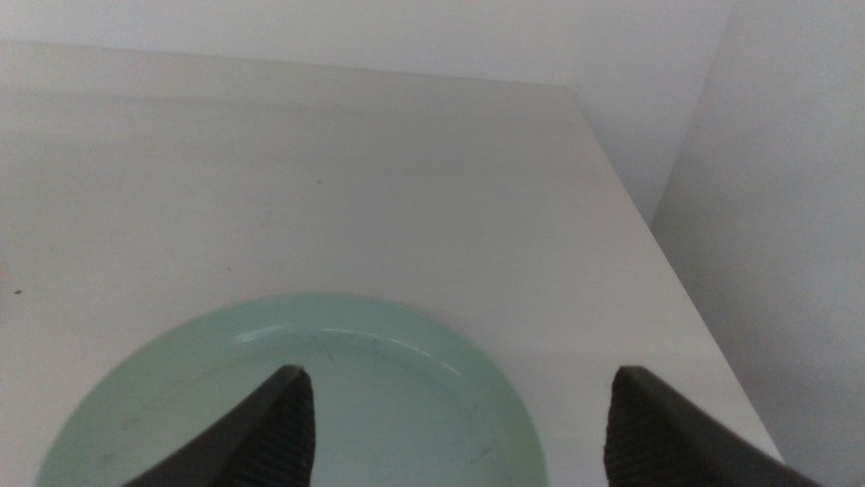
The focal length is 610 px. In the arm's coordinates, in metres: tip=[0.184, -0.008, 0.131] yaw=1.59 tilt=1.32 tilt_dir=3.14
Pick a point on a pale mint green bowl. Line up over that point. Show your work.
Pale mint green bowl: at (372, 406)
Spot straight below the gripper: below the image
Gap right in the image ≈ -0.022 m
Gap up in the image ≈ 0.100 m
Image right, in the arm's axes = (cos(yaw), sin(yaw)) = (cos(1.59), sin(1.59)) = (-0.019, 1.000)
Image up, in the arm's axes = (-sin(yaw), cos(yaw)) = (-1.000, -0.019)
Move = gap right × image right + gap up × image up = -0.022 × (-0.019, 1.000) + 0.100 × (-1.000, -0.019) = (-0.100, -0.024) m
Target = tip + move = (0.184, -0.008) + (-0.100, -0.024) = (0.084, -0.032) m
Length of the move = √((-0.100)² + (-0.024)²) = 0.103 m
Lined up before moving (within 0.02 m)? 0.103 ≥ 0.02, so no
